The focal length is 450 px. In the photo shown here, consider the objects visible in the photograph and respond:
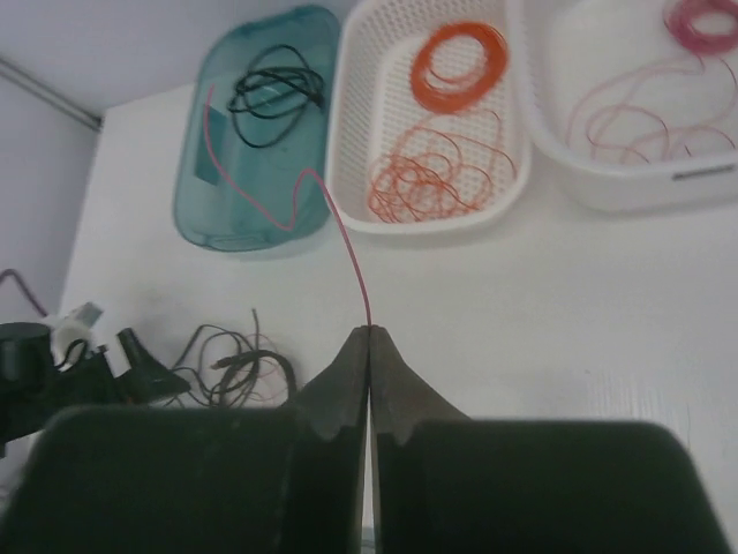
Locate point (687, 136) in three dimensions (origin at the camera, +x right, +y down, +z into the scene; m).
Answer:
(0.347, -0.160, 0.487)

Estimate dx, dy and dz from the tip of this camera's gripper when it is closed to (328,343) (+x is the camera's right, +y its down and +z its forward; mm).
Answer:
(-54, 62, 445)

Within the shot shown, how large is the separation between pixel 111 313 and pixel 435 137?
0.613m

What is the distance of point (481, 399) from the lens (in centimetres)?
50.3

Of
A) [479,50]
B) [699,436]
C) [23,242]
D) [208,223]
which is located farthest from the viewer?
[23,242]

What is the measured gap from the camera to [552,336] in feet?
1.610

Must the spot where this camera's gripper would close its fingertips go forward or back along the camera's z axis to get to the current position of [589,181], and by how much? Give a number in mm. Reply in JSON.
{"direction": "forward", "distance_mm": 265}

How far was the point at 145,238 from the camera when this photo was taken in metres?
0.787

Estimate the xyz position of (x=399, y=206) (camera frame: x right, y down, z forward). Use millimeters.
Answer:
(39, -102, 597)

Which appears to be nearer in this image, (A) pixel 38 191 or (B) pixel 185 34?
(B) pixel 185 34

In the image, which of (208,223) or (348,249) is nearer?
(348,249)

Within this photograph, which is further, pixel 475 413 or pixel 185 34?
pixel 185 34

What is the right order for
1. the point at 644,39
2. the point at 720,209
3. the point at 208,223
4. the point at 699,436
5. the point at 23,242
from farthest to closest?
the point at 23,242, the point at 208,223, the point at 644,39, the point at 720,209, the point at 699,436

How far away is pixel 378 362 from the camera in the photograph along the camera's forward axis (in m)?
0.104

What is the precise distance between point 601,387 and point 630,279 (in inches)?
4.65

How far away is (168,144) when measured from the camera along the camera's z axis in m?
0.828

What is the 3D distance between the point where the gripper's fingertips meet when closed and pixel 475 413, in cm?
39.3

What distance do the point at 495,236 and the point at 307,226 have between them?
0.237 m

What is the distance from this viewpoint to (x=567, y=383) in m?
0.474

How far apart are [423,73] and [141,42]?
48.6 centimetres

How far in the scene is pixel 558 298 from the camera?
0.499 m

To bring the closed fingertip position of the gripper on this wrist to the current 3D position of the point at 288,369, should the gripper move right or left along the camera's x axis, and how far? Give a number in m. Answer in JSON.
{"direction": "left", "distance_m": 0.106}

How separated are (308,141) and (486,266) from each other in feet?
1.128

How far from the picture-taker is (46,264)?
86.9 centimetres

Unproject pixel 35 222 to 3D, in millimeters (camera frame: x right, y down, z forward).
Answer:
(-645, -117, 857)

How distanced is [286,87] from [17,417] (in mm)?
568

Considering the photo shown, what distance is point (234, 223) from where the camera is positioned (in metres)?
0.711
